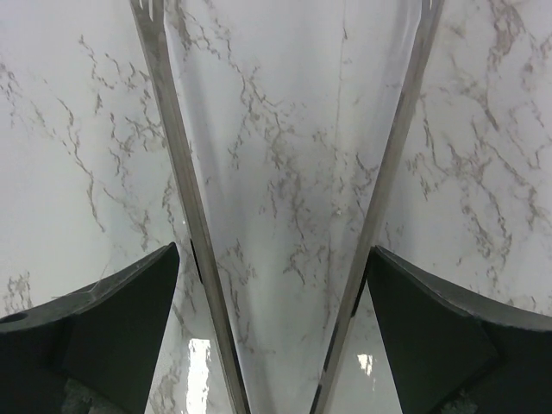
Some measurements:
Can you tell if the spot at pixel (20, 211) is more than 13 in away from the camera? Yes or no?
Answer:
no
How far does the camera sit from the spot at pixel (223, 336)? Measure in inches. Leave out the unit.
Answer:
6.2
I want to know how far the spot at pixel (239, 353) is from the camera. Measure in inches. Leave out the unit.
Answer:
6.2
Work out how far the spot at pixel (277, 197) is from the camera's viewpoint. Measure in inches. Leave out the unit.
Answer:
6.2
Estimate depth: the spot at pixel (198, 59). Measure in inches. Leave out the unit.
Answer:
6.4
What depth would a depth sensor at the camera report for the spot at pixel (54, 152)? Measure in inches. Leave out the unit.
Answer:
6.6
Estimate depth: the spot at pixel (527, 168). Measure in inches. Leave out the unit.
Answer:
5.8
